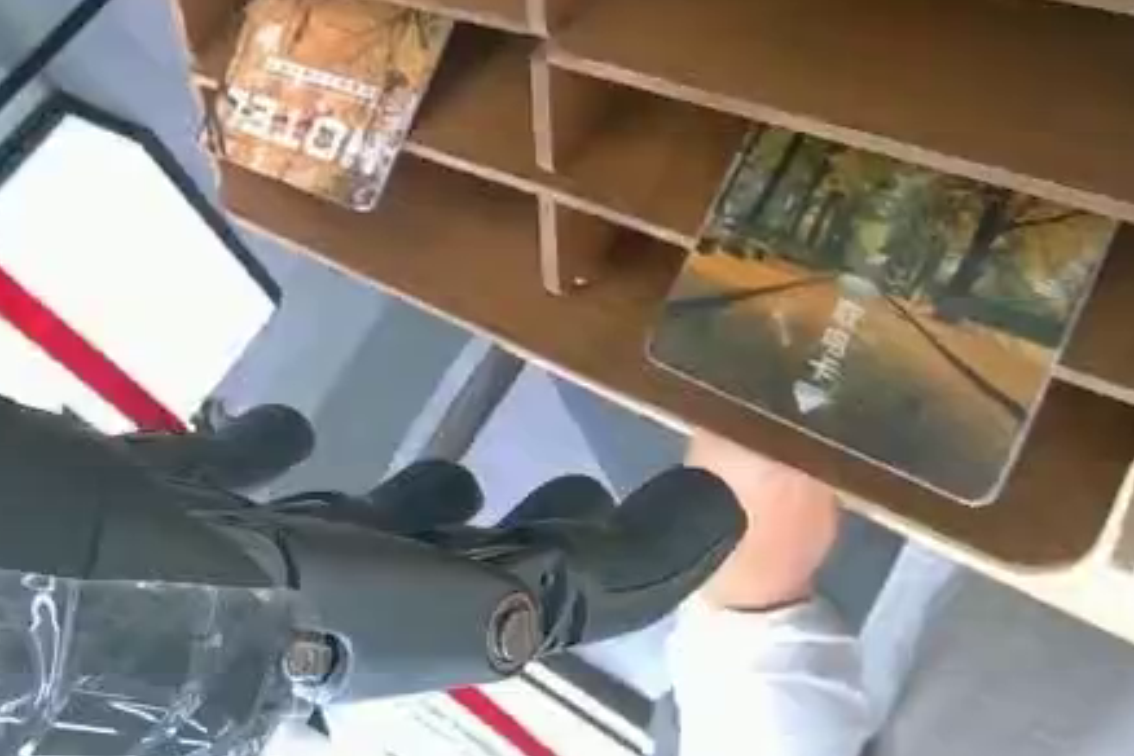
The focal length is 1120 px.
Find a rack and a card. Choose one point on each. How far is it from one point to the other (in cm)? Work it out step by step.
Rack: pixel (1114, 81), depth ≈ 13.9 cm
Card: pixel (878, 293), depth ≈ 15.7 cm
Gap across the image ≈ 3.6 cm
Depth gap = 15.7 − 13.9 = 1.8 cm
Total distance = √(gap across the image² + depth gap²) = √(3.6² + 1.8²) = 4.0 cm
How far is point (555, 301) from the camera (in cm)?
20.6
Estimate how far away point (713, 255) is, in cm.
17.0
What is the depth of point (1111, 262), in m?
0.15
